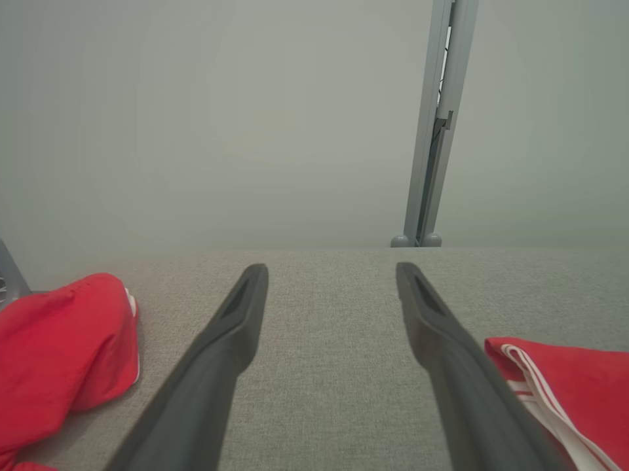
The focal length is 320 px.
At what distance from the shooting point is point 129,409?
8.55 inches

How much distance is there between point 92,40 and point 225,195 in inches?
13.29

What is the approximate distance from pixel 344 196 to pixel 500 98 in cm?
34.8

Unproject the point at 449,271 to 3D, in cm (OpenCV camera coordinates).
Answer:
(15.9, 4.2, 36.4)

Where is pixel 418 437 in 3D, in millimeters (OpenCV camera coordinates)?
(65, 128, 189)

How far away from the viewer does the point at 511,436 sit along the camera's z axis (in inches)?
2.05

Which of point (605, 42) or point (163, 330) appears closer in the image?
point (163, 330)

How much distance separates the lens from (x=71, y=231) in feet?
2.439

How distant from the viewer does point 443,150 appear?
2.059ft

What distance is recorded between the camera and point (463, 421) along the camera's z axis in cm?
6.0

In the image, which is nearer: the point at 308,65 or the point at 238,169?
the point at 308,65

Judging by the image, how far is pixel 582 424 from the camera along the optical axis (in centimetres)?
16.4

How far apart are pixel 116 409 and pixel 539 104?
758mm

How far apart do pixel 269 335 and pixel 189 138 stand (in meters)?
0.494

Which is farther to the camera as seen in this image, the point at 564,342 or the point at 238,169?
the point at 238,169

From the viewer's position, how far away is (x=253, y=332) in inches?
3.19

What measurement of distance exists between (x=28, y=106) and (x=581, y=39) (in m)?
1.009

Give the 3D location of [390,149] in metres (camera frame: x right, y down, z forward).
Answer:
(0.150, -0.169, 0.624)

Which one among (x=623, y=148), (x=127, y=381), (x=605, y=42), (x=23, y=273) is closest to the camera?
(x=127, y=381)

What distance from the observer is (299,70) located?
57.2 centimetres

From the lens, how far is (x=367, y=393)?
21.8cm

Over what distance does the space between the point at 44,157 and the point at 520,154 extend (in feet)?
3.140

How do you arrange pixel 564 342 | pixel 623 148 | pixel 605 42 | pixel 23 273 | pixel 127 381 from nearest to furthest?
1. pixel 127 381
2. pixel 564 342
3. pixel 605 42
4. pixel 623 148
5. pixel 23 273
